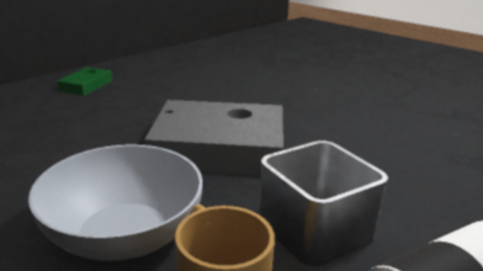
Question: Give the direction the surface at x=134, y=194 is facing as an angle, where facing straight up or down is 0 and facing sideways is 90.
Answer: 38°

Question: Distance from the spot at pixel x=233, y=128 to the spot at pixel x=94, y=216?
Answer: 20cm

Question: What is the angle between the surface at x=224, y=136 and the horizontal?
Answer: 0°

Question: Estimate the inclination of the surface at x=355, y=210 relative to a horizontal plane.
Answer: 90°

